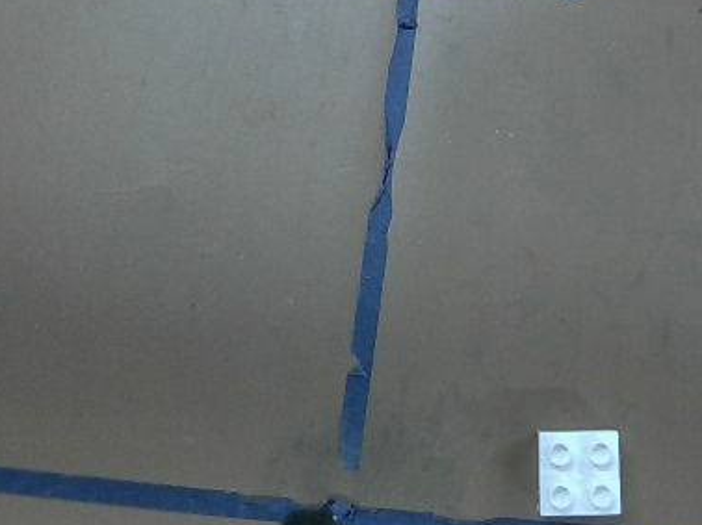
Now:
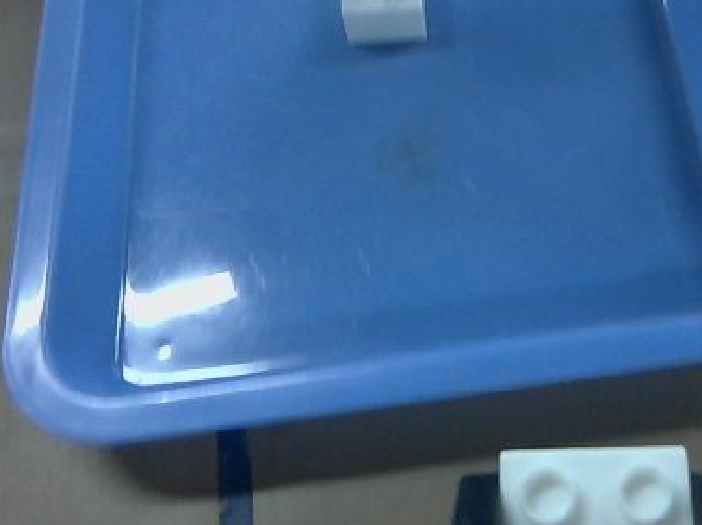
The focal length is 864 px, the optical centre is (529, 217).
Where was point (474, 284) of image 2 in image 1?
out of view
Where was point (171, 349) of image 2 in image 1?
out of view
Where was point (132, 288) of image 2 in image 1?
out of view
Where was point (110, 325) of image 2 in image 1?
out of view
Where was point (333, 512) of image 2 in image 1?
out of view
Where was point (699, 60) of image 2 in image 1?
out of view
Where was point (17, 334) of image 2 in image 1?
out of view
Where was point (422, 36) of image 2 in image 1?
out of view
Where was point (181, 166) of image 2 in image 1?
out of view
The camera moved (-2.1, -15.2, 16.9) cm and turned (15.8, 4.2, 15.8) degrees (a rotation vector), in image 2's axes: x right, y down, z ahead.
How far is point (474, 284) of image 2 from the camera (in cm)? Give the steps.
Match in image 1: out of view, so can't triangulate
Depth by eye ≈ 30.8 cm
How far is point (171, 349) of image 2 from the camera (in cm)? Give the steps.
Match in image 1: out of view, so can't triangulate
Depth by eye ≈ 29.5 cm
